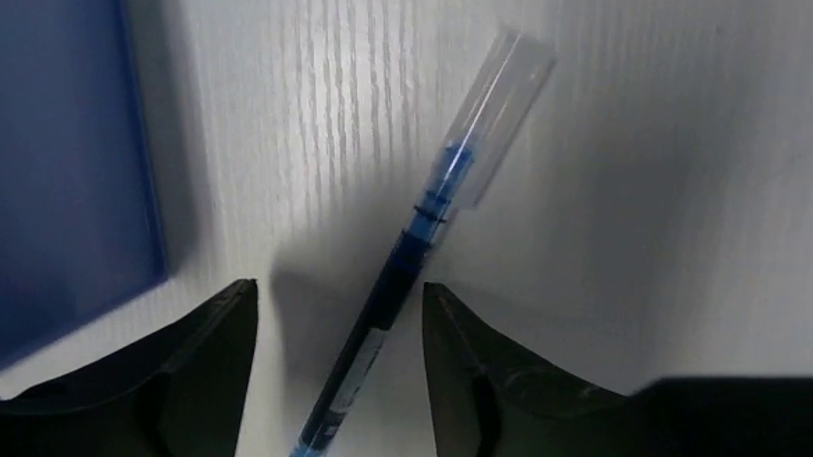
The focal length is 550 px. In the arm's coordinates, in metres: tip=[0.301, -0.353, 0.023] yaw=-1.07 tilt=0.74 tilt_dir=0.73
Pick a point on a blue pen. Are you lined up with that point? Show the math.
Blue pen: pixel (393, 281)
Going straight down, the gripper lands at: (347, 285)
Offset right in the picture ≈ 0.014 m
Offset up in the picture ≈ 0.003 m
Picture right, in the arm's axes = (cos(yaw), sin(yaw)) = (cos(-1.07), sin(-1.07)) = (0.480, -0.877)
Picture up, in the arm's axes = (-sin(yaw), cos(yaw)) = (0.877, 0.480)
Move = offset right × picture right + offset up × picture up = 0.014 × (0.480, -0.877) + 0.003 × (0.877, 0.480) = (0.009, -0.011) m
Goal = tip + move = (0.301, -0.353) + (0.009, -0.011) = (0.310, -0.364) m
Length of the move = √(0.009² + (-0.011)²) = 0.014 m
Lined up (within 0.02 m)? 0.014 < 0.02, so yes
